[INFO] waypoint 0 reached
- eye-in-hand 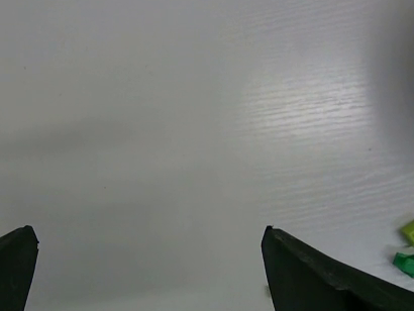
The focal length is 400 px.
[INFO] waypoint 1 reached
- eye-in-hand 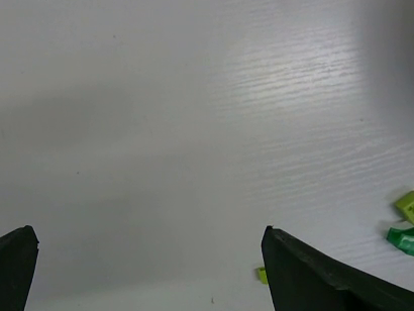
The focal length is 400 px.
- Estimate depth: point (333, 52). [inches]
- About 10.4 in
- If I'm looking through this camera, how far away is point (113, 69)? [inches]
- About 10.1 in
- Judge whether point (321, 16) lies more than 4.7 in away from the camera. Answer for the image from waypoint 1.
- Yes
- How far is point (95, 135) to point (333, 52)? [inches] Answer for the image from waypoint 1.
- About 6.4 in
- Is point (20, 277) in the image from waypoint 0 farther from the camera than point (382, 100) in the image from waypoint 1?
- No
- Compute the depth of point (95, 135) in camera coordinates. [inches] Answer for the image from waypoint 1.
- About 10.3 in
